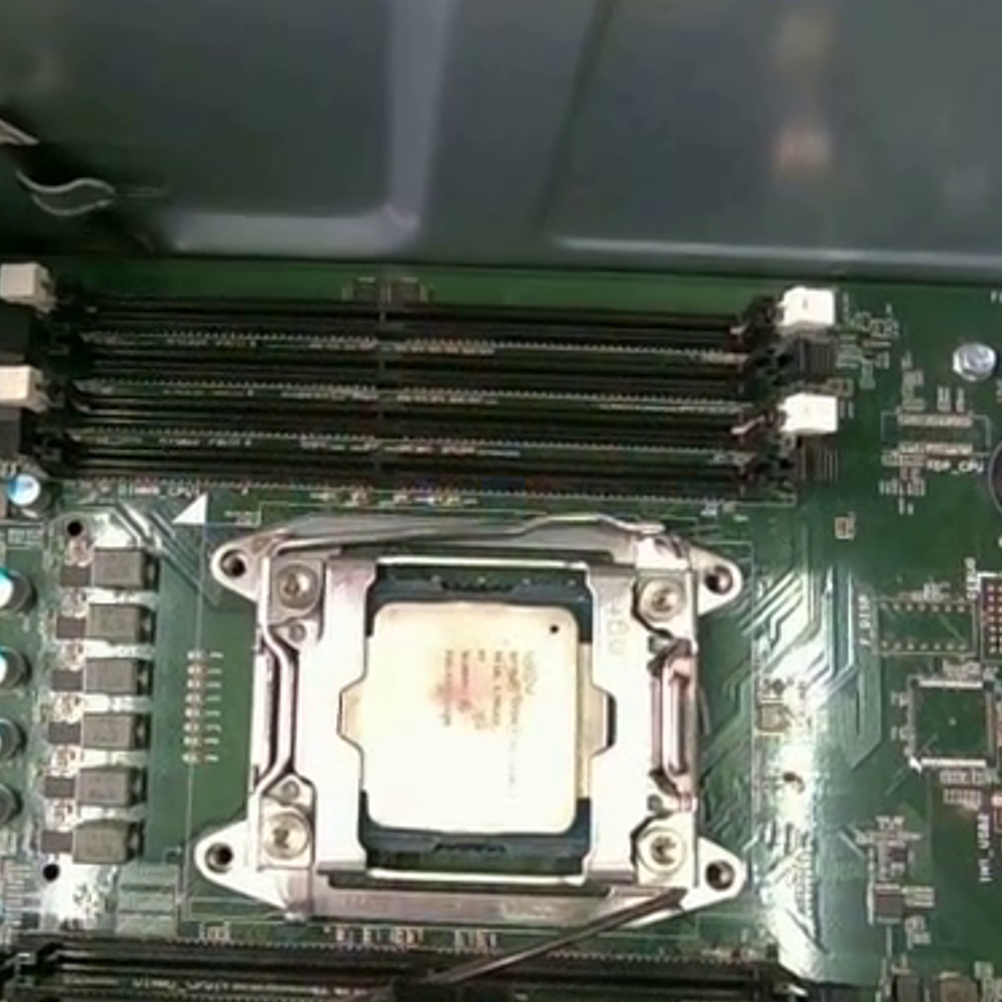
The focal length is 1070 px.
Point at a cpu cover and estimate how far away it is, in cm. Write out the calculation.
Position in the image: (289, 728)
Endpoints: (254, 720), (698, 720)
Size in pixels = 698 - 254 = 444 px
Actual size ≈ 8.3 cm
Depth = focal length × actual size / size in pixels = 1070 × 8.3 / 444 = 20.0 cm
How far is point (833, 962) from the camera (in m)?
0.199
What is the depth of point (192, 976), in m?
0.196
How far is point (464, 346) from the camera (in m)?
0.213
